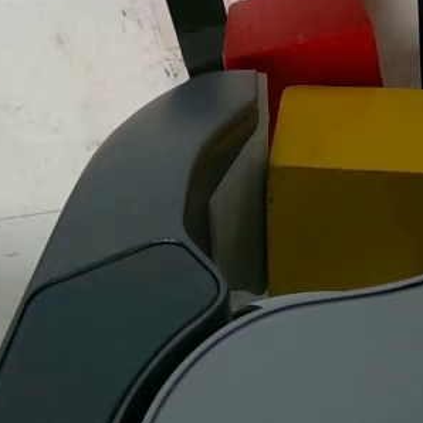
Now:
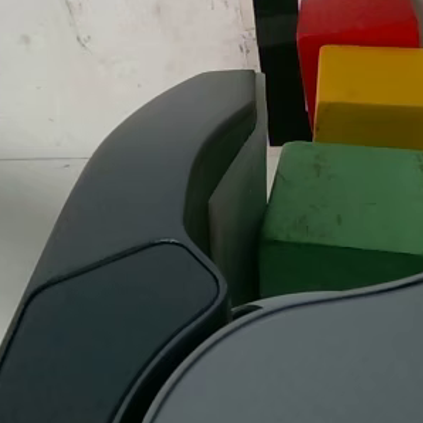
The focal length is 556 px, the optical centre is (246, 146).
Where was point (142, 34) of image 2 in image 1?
[46, 71]
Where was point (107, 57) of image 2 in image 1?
[10, 103]
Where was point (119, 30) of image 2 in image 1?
[18, 70]
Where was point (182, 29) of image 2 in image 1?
[92, 59]
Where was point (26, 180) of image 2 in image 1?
out of view
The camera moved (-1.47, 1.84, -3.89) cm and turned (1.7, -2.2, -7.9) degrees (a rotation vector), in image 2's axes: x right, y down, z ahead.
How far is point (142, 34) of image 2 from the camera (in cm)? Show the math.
Same point in image 1: (46, 71)
Lens distortion: small
With the camera's turn undone = (46, 71) rotated by (-1.7, 2.2, 7.9) degrees = (81, 64)
Shift in x = 81 − 142 = -61 px
Pixels from centre = 81 − 246 = -165 px
Depth = (focal length × move right − pixels from centre × move ahead) ÷ shift = (556 × (-1.47) − (-165) × (-3.89)) ÷ (-61) = (-817.32 − 641.85) ÷ (-61) = -1459.17 ÷ (-61) = 23.9 cm
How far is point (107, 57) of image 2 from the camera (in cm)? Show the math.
Same point in image 1: (10, 103)
Lens distortion: small
With the camera's turn undone = (10, 103) rotated by (-1.7, 2.2, 7.9) degrees = (42, 90)
Shift in x = 42 − 107 = -65 px
Pixels from centre = 42 − 246 = -204 px
Depth = (focal length × move right − pixels from centre × move ahead) ÷ shift = (556 × (-1.47) − (-204) × (-3.89)) ÷ (-65) = (-817.32 − 793.56) ÷ (-65) = -1610.88 ÷ (-65) = 24.8 cm
